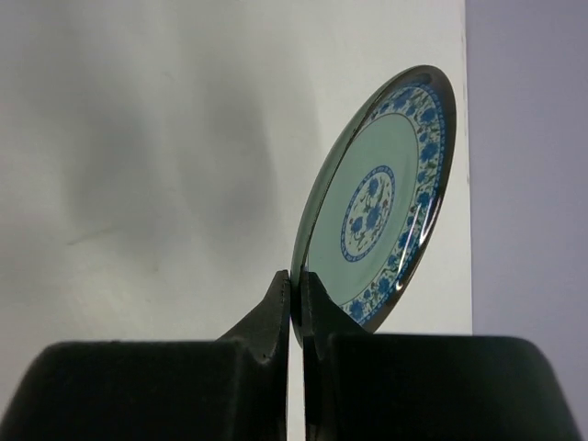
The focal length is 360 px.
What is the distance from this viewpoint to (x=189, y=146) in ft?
0.834

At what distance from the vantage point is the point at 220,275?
28.5 cm

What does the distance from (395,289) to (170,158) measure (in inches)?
6.75

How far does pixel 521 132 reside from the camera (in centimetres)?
56.8

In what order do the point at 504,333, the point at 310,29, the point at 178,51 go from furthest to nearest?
the point at 504,333 > the point at 310,29 > the point at 178,51

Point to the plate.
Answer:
(386,202)

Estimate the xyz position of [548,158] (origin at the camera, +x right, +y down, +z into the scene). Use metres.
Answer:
(0.389, -0.101, 0.557)

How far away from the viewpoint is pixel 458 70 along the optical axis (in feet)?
1.878

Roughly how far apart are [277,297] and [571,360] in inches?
30.29

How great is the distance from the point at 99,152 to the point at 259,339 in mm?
186

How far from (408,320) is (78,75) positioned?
493 millimetres

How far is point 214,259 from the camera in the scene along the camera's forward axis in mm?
279

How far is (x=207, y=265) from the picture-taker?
0.901 feet

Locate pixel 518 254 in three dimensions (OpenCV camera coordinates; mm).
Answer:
(394, 56, 641)

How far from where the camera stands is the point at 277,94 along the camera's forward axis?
308mm

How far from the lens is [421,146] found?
19.2cm

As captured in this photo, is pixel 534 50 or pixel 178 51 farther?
pixel 534 50

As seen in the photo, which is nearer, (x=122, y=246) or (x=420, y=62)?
(x=122, y=246)
